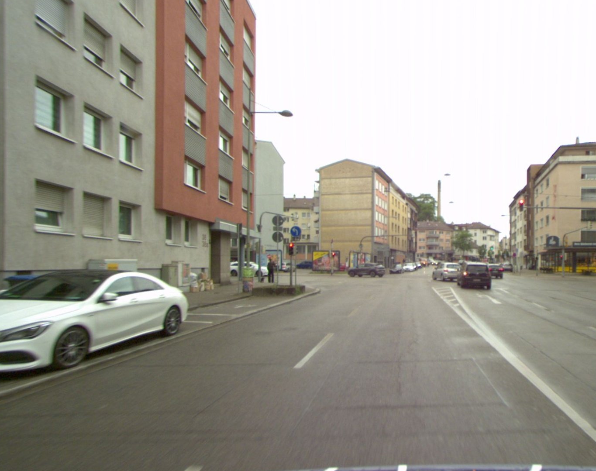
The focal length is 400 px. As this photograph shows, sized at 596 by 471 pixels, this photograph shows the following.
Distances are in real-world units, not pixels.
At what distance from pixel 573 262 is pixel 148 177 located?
58441 millimetres

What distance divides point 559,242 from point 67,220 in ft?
165

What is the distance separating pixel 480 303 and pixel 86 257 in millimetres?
13380

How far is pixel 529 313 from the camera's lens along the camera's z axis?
10978 millimetres

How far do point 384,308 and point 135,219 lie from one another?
10064 mm

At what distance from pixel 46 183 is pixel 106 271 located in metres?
2.92

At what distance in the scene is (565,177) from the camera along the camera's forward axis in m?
46.0

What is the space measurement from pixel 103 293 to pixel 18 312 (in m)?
1.08

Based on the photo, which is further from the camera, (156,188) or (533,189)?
(533,189)

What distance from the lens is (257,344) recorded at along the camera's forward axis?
8.76 metres

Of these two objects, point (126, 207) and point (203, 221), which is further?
point (203, 221)

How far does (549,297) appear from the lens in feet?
55.1

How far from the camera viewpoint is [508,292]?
19.5 m

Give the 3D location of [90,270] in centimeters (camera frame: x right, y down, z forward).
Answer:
(-602, 116, 1437)

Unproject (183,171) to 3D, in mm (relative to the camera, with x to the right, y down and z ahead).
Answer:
(-4732, -2810, 20379)

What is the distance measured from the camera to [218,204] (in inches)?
941

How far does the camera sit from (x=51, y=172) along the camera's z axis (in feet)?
44.0

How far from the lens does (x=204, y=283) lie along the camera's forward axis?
21765 millimetres

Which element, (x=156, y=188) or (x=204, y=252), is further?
(x=204, y=252)

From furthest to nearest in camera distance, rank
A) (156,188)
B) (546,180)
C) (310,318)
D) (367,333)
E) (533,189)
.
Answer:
(533,189)
(546,180)
(156,188)
(310,318)
(367,333)

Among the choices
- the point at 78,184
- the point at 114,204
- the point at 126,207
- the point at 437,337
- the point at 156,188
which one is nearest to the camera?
the point at 437,337

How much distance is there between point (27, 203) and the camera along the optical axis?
1263 cm

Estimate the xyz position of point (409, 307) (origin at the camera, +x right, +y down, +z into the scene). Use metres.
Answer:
(4.20, 2.66, 14.05)
